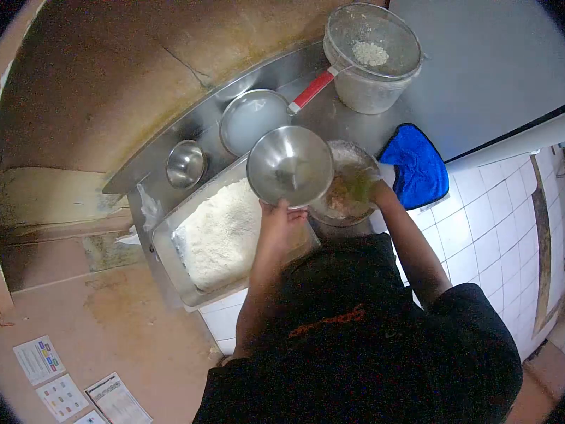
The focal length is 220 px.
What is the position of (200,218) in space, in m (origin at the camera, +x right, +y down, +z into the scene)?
(-0.292, 0.022, 0.733)

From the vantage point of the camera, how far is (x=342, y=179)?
1.859 feet

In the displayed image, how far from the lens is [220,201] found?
27.73 inches

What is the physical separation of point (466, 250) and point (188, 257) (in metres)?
1.868

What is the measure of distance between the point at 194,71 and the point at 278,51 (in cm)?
24.2

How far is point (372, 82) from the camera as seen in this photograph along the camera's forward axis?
1.279ft

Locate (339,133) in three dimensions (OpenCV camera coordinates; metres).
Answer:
(0.177, -0.247, 0.635)

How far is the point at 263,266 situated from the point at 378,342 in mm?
290

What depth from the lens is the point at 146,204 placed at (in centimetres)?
77.0

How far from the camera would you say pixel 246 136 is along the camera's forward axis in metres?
0.615

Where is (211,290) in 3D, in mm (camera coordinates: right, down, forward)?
(-259, 287, 730)

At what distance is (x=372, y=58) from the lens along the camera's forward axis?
1.372 feet

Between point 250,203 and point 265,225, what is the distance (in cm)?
26.9

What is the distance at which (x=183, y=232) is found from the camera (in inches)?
29.94

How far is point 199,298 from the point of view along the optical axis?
69.7cm

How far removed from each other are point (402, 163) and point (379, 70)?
11.19 inches

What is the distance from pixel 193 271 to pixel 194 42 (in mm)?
745

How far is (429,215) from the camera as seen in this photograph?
130.1cm
